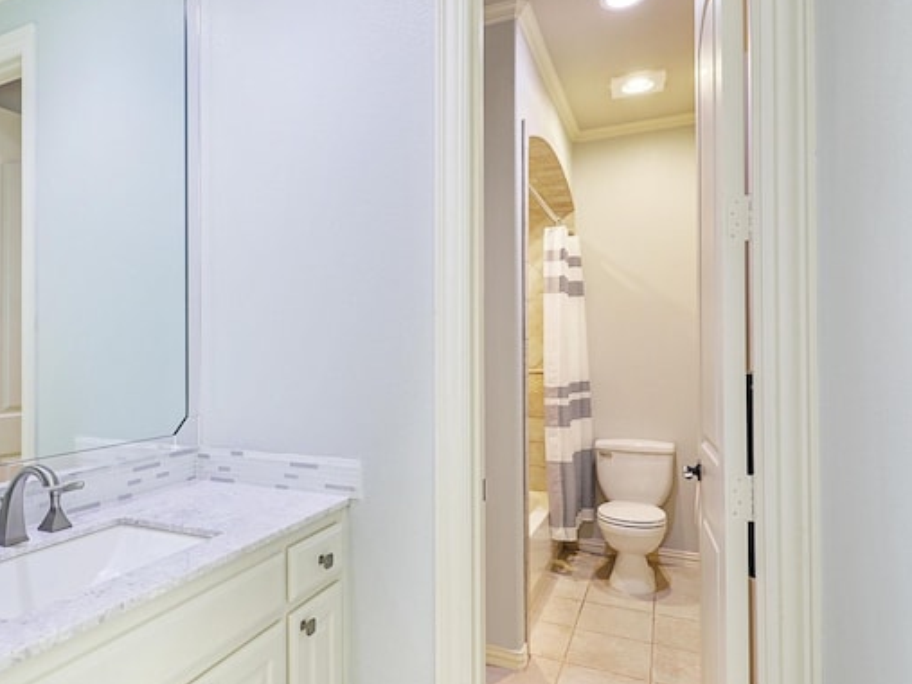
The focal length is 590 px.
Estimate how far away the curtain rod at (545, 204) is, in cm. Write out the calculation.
Edges: (528, 187), (561, 223)
True size ≈ 31.4 cm
Apparent size = √((561 − 528)² + (223 − 187)²) = 49 px
Depth = focal length × true size ÷ apparent size = 590 × 31.4 ÷ 49 = 378.1 cm
